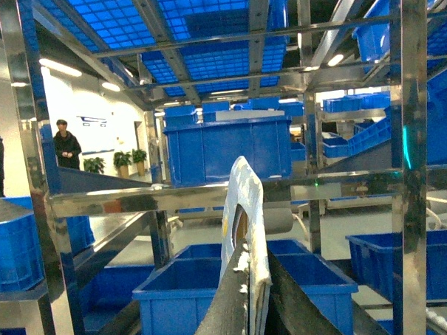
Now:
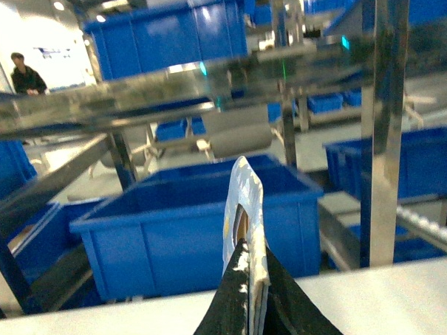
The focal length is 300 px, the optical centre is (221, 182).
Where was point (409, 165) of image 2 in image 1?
[431, 266]
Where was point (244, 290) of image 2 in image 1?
on the gripper
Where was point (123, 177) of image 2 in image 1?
[156, 246]
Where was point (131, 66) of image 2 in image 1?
[195, 161]
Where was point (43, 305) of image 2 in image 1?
out of view
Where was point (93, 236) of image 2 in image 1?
[151, 305]
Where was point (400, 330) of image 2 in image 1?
out of view
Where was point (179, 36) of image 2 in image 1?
[237, 142]
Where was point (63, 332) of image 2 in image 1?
out of view
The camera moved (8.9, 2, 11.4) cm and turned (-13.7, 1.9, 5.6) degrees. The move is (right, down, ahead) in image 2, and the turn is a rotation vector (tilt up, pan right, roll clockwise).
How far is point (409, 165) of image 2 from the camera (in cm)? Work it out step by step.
Match in image 1: (431, 266)
Lens distortion: small
Corrected for the turn = (431, 266) rotated by (13.7, -1.9, -5.6) degrees = (414, 172)
Shift in y = 172 - 165 = 7 px, too small to triangulate
Depth by eye ≈ 87.4 cm
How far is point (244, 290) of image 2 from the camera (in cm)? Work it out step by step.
Match in image 1: it moves with the camera, so can't triangulate
Depth by eye ≈ 7.2 cm
